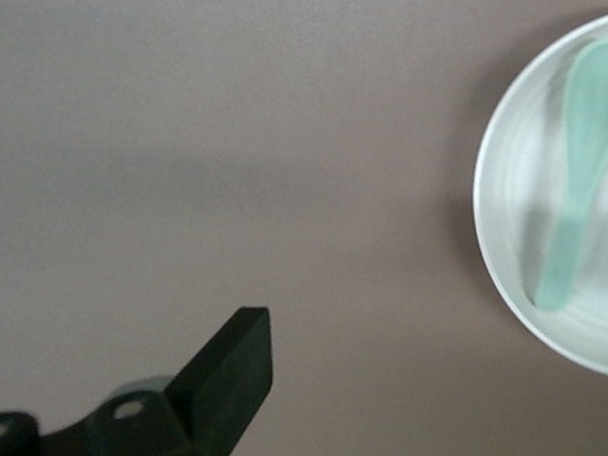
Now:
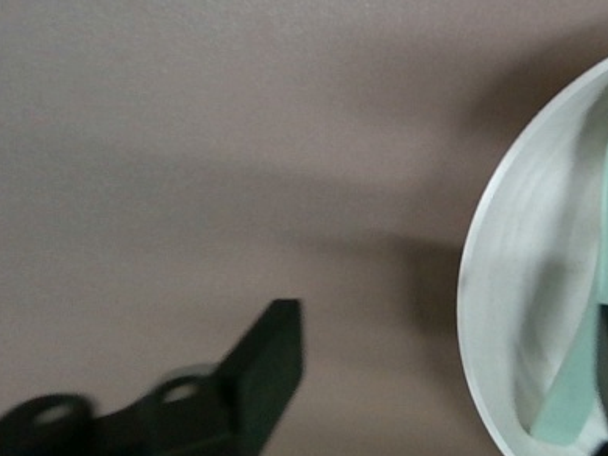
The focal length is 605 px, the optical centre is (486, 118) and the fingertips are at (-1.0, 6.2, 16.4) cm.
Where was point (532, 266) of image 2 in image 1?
[526, 191]
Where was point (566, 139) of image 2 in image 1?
[538, 101]
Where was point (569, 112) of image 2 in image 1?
[534, 84]
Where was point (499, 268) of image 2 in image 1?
[503, 196]
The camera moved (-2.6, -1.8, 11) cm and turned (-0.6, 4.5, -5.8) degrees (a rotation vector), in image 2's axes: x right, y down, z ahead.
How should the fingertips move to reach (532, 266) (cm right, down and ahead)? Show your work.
Match in image 1: (526, 191)
Lens distortion: small
Without the rotation = (526, 191) rotated by (0.6, -4.5, 5.8) degrees = (471, 186)
Shift in y = 186 − 266 = -80 px
Pixels from centre = 186 − 118 = 68 px
Depth = (focal length × move down − pixels from centre × move ahead) ÷ shift = (605 × (-1.8) − 68 × 11) ÷ (-80) = (-1089 − 748) ÷ (-80) = -1837 ÷ (-80) = 23.0 cm
Right of the camera = (x − centre x) × depth ÷ focal length = (532 − 486) × 23.0 ÷ 605 = 1.7 cm
Down from the camera = (y − centre y) × depth ÷ focal length = (266 − 118) × 23.0 ÷ 605 = 5.6 cm
From the fingertips = (right, down, depth) − fingertips = (1.7, 5.6, 23.0) − (-1.0, 6.2, 16.4) = (2.7, -0.6, 6.6) cm
Would closing now pinch that exact spot? no
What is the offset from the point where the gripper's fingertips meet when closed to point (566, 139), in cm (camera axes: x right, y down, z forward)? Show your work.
Match in image 1: (538, 101)
Lens distortion: small
Without the rotation = (538, 101) rotated by (0.6, -4.5, 5.8) degrees = (492, 98)
Shift in x = 492 − 566 = -74 px
Pixels from centre = 492 − 486 = 6 px
Depth = (focal length × move right − pixels from centre × move ahead) ÷ shift = (605 × (-2.6) − 6 × 11) ÷ (-74) = (-1573 − 66) ÷ (-74) = -1639 ÷ (-74) = 22.1 cm
Right of the camera = (x − centre x) × depth ÷ focal length = (566 − 486) × 22.1 ÷ 605 = 2.9 cm
Down from the camera = (y − centre y) × depth ÷ focal length = (139 − 118) × 22.1 ÷ 605 = 0.8 cm
From the fingertips = (right, down, depth) − fingertips = (2.9, 0.8, 22.1) − (-1.0, 6.2, 16.4) = (3.9, -5.4, 5.7) cm
Would closing now pinch that exact spot? no
